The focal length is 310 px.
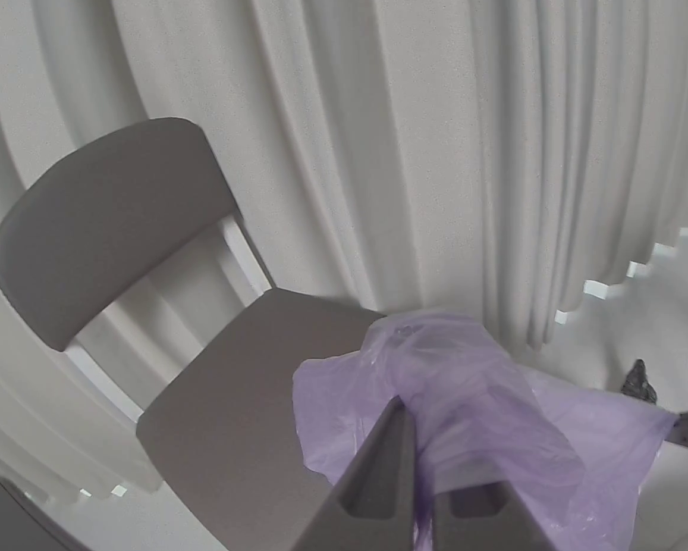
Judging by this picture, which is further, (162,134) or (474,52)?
(162,134)

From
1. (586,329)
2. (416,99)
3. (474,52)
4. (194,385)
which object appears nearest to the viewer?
(474,52)

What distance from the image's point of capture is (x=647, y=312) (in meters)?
0.72

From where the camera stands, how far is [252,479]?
352mm

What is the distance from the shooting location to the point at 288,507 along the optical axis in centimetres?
31.4

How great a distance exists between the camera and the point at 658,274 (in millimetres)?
793

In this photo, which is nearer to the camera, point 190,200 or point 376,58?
point 376,58

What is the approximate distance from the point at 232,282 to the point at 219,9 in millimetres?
496

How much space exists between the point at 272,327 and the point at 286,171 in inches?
10.79

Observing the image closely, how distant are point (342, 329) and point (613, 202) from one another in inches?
28.57

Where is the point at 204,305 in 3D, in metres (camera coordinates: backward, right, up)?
(-0.618, -0.281, -0.063)

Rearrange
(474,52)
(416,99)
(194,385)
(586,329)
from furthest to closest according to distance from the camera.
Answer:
(586,329), (194,385), (416,99), (474,52)

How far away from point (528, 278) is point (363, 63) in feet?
1.80

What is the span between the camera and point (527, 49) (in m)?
0.32

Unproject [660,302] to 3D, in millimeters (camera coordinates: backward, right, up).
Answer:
(-712, 1072, -136)

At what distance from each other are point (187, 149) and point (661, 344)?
4.243ft

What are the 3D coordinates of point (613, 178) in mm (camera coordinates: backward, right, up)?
(-525, 629, 220)

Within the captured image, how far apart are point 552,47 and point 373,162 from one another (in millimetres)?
330

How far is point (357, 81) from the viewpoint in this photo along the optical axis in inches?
14.52

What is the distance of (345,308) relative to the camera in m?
0.55

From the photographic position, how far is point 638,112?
1.375ft

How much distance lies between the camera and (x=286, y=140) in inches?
17.64

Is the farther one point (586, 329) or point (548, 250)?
point (586, 329)
